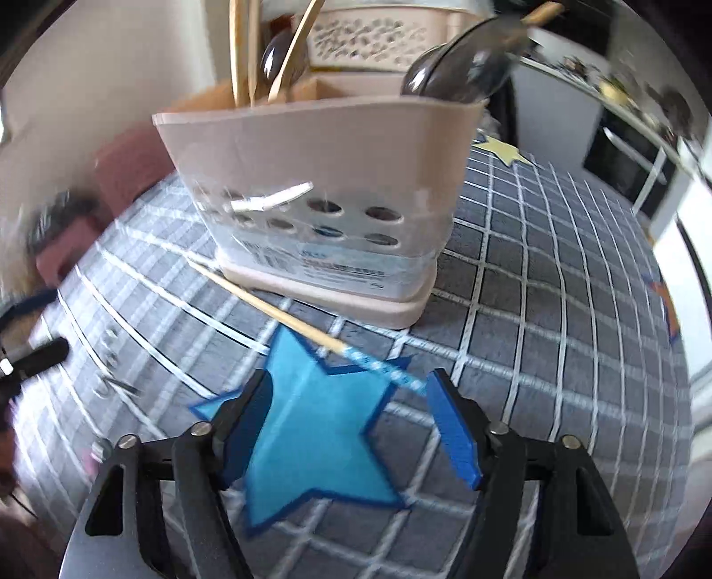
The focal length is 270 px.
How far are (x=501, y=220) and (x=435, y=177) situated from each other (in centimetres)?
18.6

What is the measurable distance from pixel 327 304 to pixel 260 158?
3.76 inches

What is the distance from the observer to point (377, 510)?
4.22 inches

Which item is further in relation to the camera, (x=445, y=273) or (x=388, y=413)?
(x=445, y=273)

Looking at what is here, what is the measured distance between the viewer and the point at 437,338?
0.526ft

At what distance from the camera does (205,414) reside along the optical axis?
13.6 cm

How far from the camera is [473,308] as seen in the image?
171 millimetres

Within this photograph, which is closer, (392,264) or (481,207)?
(392,264)

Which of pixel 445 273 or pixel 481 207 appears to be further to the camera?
pixel 481 207

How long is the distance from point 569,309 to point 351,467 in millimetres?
198

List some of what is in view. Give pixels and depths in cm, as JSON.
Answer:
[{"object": "single loose chopstick", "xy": [307, 332], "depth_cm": 16.5}, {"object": "tabletop", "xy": [556, 337], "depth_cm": 15.4}, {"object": "pink utensil holder", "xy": [321, 186], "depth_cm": 9.8}]

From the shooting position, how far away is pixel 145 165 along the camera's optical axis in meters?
0.653

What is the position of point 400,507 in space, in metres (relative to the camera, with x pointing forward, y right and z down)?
(0.107, 0.026, 0.101)

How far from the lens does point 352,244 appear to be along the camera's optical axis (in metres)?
0.122

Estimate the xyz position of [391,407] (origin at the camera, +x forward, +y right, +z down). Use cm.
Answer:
(13.8, 2.3, 5.5)

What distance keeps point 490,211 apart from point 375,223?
7.42 inches

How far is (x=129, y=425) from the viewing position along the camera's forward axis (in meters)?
0.127

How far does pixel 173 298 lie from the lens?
185 millimetres
